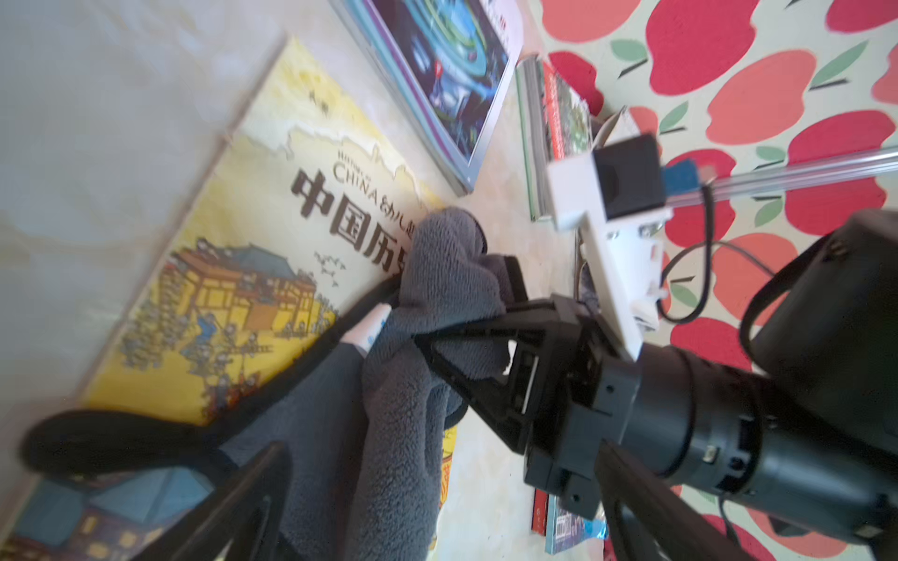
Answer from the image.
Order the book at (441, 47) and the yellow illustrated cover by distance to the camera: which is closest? the yellow illustrated cover
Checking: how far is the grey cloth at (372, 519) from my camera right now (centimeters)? approx. 12.1 centimetres
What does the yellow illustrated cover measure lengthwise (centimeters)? approx. 16.1 centimetres
